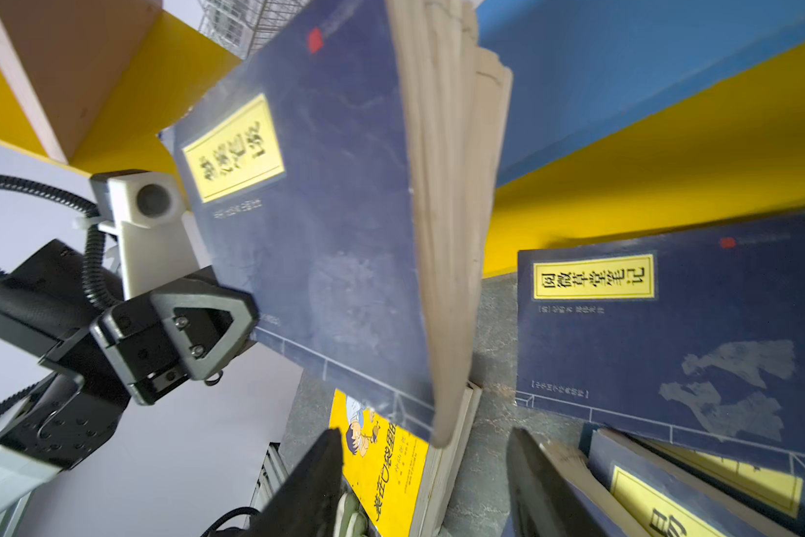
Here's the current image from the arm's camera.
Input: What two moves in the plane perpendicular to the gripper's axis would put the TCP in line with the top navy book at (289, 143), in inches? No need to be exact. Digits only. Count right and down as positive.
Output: -2, -3
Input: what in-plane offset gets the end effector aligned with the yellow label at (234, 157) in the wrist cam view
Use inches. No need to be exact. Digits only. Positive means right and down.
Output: -3, -2
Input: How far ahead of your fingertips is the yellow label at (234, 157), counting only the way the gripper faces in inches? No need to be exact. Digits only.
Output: 4
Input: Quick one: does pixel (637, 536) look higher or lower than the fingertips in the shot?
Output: lower
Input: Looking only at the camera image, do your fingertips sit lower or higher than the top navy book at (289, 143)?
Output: lower
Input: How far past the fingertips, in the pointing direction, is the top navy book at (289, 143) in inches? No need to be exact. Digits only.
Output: 3
